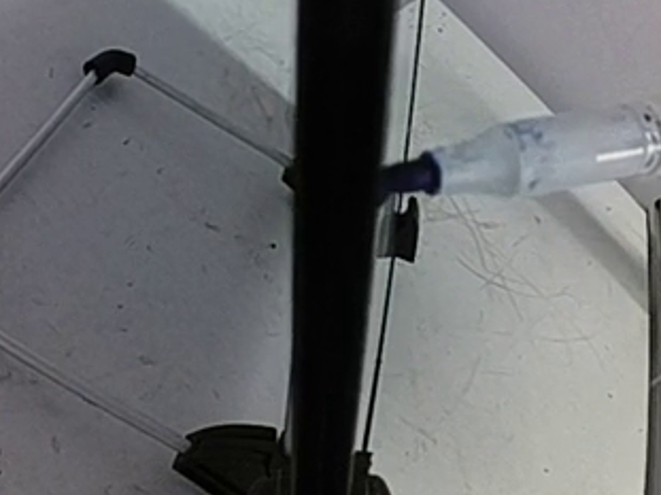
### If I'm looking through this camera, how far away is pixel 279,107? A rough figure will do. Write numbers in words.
thirty-nine centimetres

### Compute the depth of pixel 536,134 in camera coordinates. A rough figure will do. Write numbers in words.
eight centimetres

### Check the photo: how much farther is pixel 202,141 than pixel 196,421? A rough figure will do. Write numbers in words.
nine centimetres

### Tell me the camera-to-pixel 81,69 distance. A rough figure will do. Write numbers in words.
thirty centimetres

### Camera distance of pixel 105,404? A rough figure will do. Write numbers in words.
twenty-two centimetres

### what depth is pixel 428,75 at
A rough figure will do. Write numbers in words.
fifty-four centimetres

